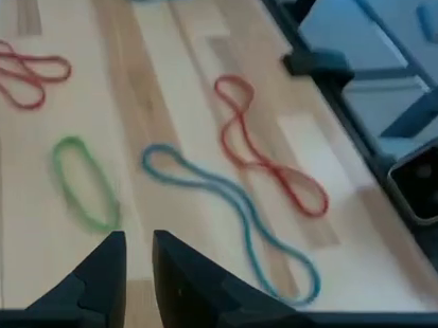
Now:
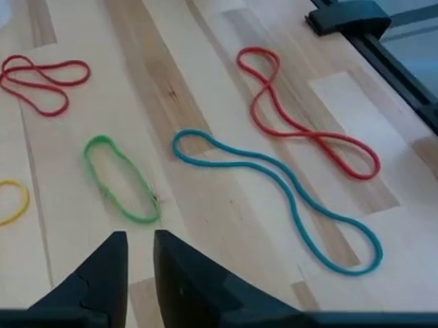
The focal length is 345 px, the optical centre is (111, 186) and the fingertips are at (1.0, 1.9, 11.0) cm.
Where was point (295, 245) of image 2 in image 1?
[245, 270]
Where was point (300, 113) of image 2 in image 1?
[266, 145]
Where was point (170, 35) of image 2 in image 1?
[154, 48]
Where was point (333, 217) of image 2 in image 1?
[282, 248]
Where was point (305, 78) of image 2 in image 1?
[275, 114]
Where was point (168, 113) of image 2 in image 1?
[142, 125]
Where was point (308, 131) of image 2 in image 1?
[270, 163]
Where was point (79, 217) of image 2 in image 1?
[39, 215]
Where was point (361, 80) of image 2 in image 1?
[323, 124]
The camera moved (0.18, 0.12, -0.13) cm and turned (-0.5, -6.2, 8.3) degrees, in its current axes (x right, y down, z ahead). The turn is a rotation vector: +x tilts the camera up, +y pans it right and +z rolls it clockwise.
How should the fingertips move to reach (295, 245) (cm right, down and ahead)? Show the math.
In image 1: (245, 270)
Lens distortion: small
Without the rotation = (245, 270) rotated by (0.5, 6.2, -8.3) degrees = (301, 247)
Shift in x = 301 − 295 = 6 px, too small to triangulate
Depth ≈ 20.5 cm
Right of the camera ≈ 11.1 cm
Down from the camera ≈ 3.6 cm
From the fingertips = (right, down, depth) − fingertips = (11.1, 3.6, 20.5) − (1.0, 1.9, 11.0) = (10.1, 1.7, 9.5) cm
Would the fingertips close on that exact spot? no
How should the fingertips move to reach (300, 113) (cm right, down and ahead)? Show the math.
In image 1: (266, 145)
Lens distortion: small
Without the rotation = (266, 145) rotated by (0.5, 6.2, -8.3) degrees = (305, 114)
Shift in x = 305 − 300 = 5 px, too small to triangulate
Depth ≈ 25.0 cm
Right of the camera ≈ 13.9 cm
Down from the camera ≈ -5.4 cm
From the fingertips = (right, down, depth) − fingertips = (13.9, -5.4, 25.0) − (1.0, 1.9, 11.0) = (12.9, -7.3, 14.0) cm
Would the fingertips close on that exact spot? no
